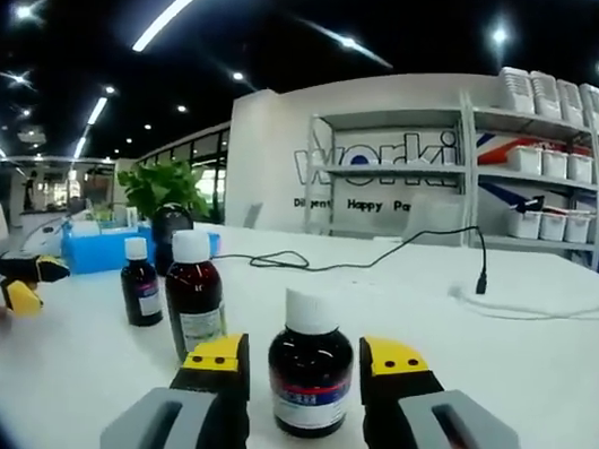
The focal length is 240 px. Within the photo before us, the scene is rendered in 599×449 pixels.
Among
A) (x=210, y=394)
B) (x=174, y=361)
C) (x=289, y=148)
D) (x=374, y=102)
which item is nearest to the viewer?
(x=210, y=394)

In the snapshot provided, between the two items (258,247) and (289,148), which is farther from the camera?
(289,148)

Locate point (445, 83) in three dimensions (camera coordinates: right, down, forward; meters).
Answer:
(1.633, -1.614, 1.988)

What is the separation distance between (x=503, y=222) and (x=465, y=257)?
189.3 cm

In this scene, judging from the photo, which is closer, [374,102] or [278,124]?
[374,102]

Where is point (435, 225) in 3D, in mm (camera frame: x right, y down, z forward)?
(975, 9, 1525)

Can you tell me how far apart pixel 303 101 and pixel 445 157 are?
1984 millimetres

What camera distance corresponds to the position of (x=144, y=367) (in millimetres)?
150

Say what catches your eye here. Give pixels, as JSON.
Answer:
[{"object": "white desk", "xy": [574, 386]}]

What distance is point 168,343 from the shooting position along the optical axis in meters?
0.196

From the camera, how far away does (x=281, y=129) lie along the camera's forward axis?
10.344 ft

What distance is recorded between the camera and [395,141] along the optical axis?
2.399 meters

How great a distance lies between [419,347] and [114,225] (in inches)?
26.54

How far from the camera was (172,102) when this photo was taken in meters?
3.567

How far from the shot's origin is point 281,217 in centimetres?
319.9

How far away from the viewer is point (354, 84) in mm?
2591

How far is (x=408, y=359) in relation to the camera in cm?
7.5

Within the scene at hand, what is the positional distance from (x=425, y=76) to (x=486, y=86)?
2.472ft
